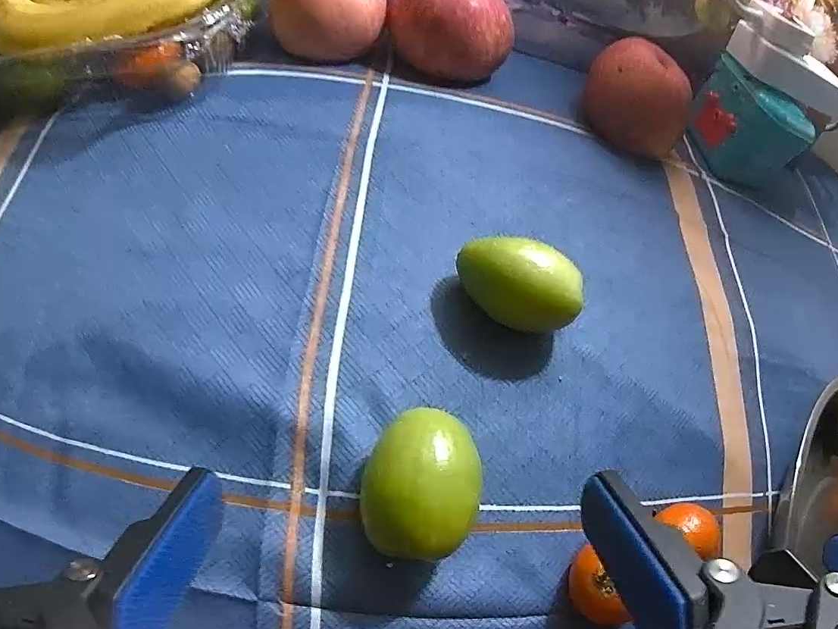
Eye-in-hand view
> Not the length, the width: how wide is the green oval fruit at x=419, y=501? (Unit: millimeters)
It measures about 37 mm.
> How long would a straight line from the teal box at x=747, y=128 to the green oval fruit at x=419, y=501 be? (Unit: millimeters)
Around 328 mm.
